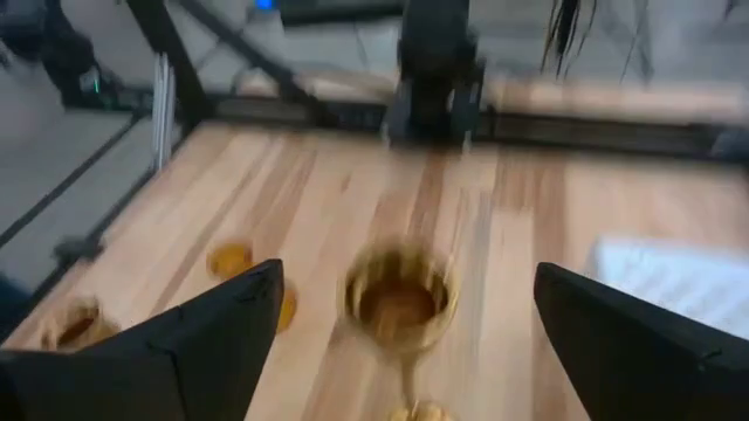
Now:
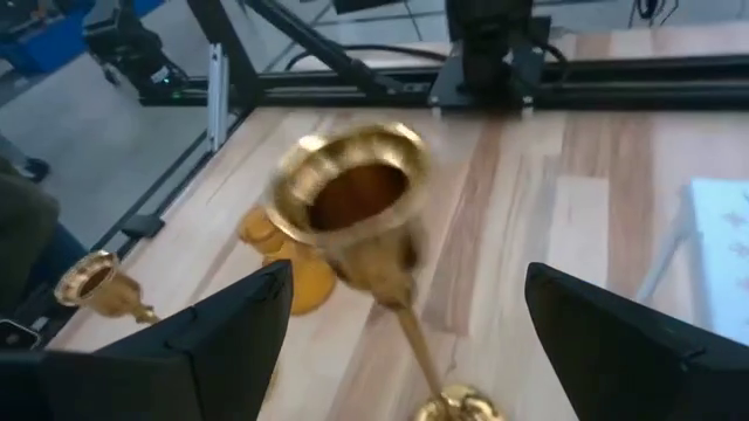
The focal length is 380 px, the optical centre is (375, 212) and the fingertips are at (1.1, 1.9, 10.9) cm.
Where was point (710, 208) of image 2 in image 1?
[614, 261]
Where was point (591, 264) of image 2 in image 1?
[520, 291]
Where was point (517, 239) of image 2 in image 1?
[459, 267]
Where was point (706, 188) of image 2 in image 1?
[611, 245]
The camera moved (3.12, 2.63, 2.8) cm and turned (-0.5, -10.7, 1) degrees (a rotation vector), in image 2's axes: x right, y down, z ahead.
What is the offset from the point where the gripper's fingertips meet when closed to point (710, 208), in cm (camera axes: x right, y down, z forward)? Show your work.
Same point in image 1: (614, 261)
Lens distortion: small
Corrected for the turn = (614, 261) rotated by (0.5, 10.7, -1) degrees = (728, 259)
Disparity in y = 259 - 208 = 51 px
Pixels from centre = 259 - 212 = 47 px
Depth = (focal length · move down - pixels from centre · move ahead) / disparity = (380 · 2.63 - 47 · 2.8) / 51 = (999.4 - 131.6) / 51 = 867.8 / 51 = 17.0 cm
Right of the camera ≈ 15.2 cm
Down from the camera ≈ -0.2 cm
Offset = (right, down, depth) - fingertips = (15.2, -0.2, 17.0) - (1.1, 1.9, 10.9) = (14.1, -2.1, 6.1) cm
Between the fingers? no
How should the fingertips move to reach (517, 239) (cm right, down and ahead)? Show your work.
Same point in image 1: (459, 267)
Lens distortion: small
Corrected for the turn = (459, 267) rotated by (0.5, 10.7, -1) degrees = (538, 265)
Disparity in y = 265 - 239 = 26 px
Pixels from centre = 265 - 212 = 53 px
Depth = (focal length · move down - pixels from centre · move ahead) / disparity = (380 · 2.63 - 53 · 2.8) / 26 = (999.4 - 148.4) / 26 = 851 / 26 = 32.7 cm
Right of the camera = (x - centre x) · depth / focal length = (517 - 375) · 32.7 / 380 = 12.2 cm
Down from the camera = (y - centre y) · depth / focal length = (239 - 212) · 32.7 / 380 = 2.3 cm
Offset = (right, down, depth) - fingertips = (12.2, 2.3, 32.7) - (1.1, 1.9, 10.9) = (11.1, 0.4, 21.8) cm
Between the fingers? no
